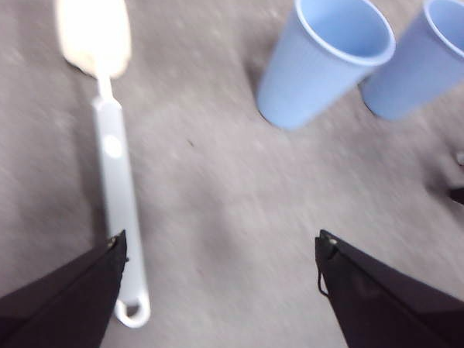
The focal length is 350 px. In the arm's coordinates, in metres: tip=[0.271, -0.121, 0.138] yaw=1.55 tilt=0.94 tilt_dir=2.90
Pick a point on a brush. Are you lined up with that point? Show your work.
Brush: at (116, 180)
Spot straight below the gripper: (168, 307)
Gap right in the image ≈ -0.046 m
Gap up in the image ≈ 0.078 m
Image right, in the arm's axes = (cos(yaw), sin(yaw)) = (cos(1.55), sin(1.55)) = (0.021, 1.000)
Image up, in the arm's axes = (-sin(yaw), cos(yaw)) = (-1.000, 0.021)
Move = gap right × image right + gap up × image up = -0.046 × (0.021, 1.000) + 0.078 × (-1.000, 0.021) = (-0.079, -0.044) m
Target = tip + move = (0.271, -0.121) + (-0.079, -0.044) = (0.192, -0.165) m
Distance to move = √((-0.079)² + (-0.044)²) = 0.090 m
Lined up (within 0.02 m)? 0.090 ≥ 0.02, so no
